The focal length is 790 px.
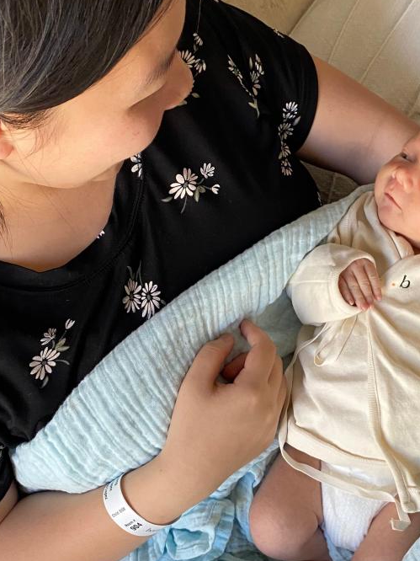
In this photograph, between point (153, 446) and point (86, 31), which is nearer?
point (86, 31)

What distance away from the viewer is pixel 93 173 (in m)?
0.76

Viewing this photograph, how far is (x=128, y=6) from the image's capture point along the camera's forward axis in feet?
1.97

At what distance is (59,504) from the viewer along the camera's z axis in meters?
0.92

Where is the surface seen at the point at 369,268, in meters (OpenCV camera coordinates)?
(0.20, -0.02, 0.98)

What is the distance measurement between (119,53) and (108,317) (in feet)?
1.17

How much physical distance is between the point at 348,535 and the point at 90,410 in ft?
1.23

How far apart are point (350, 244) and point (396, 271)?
75mm

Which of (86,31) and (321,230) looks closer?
(86,31)

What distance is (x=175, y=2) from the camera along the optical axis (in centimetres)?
66

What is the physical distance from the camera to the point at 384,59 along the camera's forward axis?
4.29 ft

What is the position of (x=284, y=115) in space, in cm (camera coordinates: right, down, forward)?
(10, -23, 109)

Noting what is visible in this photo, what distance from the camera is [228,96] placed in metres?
1.02

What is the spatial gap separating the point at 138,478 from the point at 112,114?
16.5 inches

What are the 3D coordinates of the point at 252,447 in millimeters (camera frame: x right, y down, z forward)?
(48, 190, 899)

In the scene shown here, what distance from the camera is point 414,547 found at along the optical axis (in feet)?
2.98

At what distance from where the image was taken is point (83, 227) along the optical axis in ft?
2.94

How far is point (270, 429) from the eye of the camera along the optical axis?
92 centimetres

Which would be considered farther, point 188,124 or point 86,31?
point 188,124

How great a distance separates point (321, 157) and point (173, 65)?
18.5 inches

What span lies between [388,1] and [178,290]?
0.69 m
